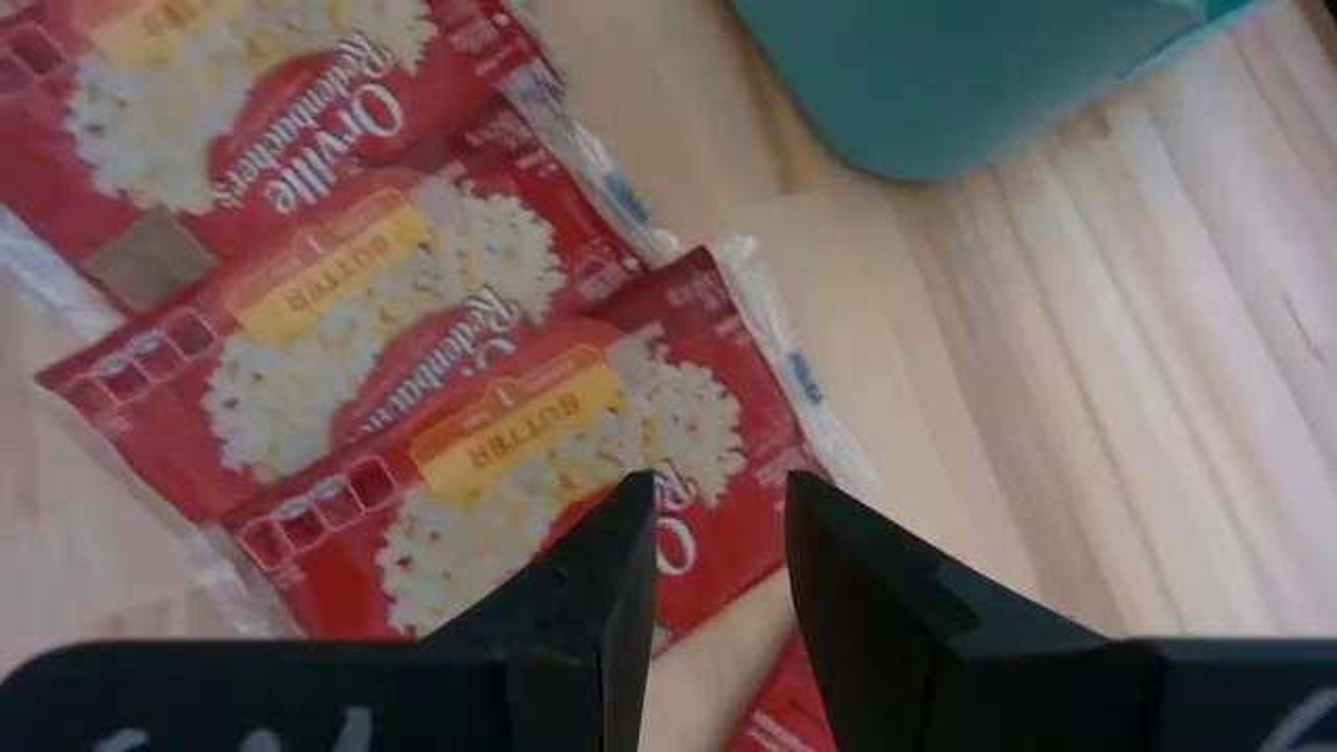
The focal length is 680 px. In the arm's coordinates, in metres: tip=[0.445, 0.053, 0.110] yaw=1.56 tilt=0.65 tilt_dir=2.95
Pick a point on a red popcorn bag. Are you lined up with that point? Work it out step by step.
Red popcorn bag: at (456, 249)
Spot straight below the gripper: (652, 529)
Offset right in the picture ≈ -0.065 m
Offset up in the picture ≈ 0.085 m
Picture right, in the arm's axes = (cos(yaw), sin(yaw)) = (cos(1.56), sin(1.56)) = (0.011, 1.000)
Picture up, in the arm's axes = (-sin(yaw), cos(yaw)) = (-1.000, 0.011)
Move = offset right × picture right + offset up × picture up = -0.065 × (0.011, 1.000) + 0.085 × (-1.000, 0.011) = (-0.086, -0.064) m
Goal = tip + move = (0.445, 0.053) + (-0.086, -0.064) = (0.359, -0.011) m
Length of the move = √((-0.086)² + (-0.064)²) = 0.107 m
Lined up (within 0.02 m)? 0.107 ≥ 0.02, so no
